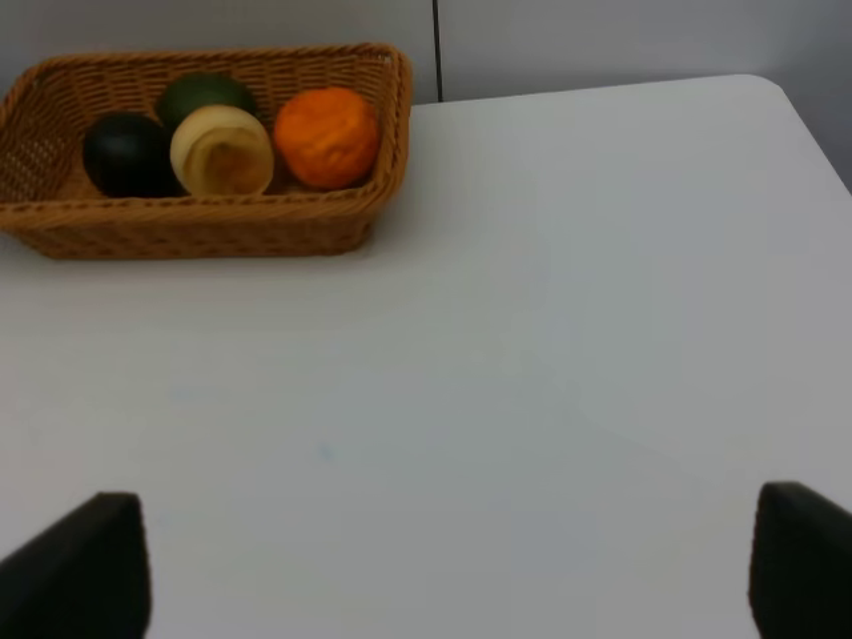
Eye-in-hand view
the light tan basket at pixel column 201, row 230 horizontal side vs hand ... left
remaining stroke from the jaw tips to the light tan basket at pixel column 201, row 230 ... 40 centimeters
